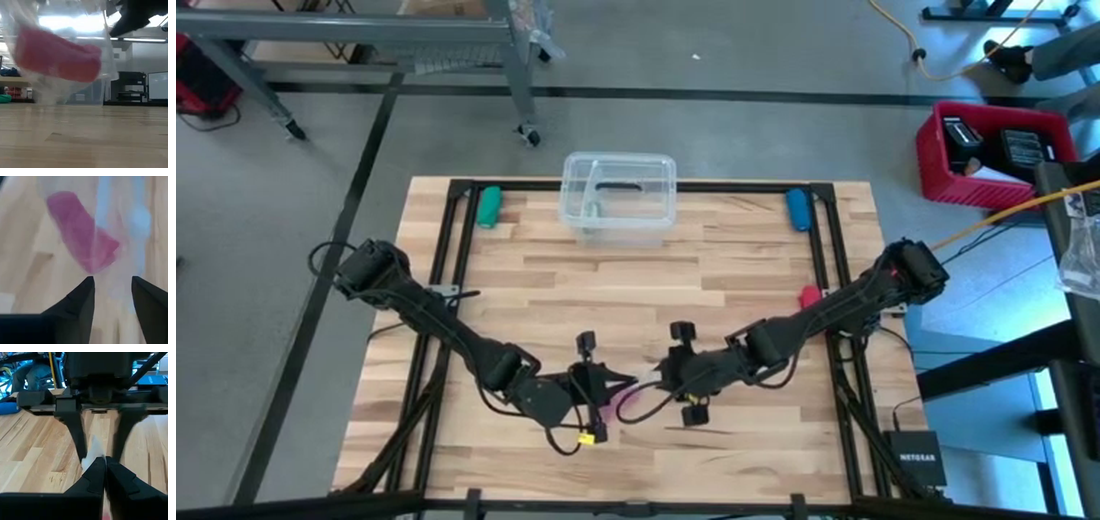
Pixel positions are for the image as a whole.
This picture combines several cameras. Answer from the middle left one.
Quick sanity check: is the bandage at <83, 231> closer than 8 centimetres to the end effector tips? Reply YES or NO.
NO
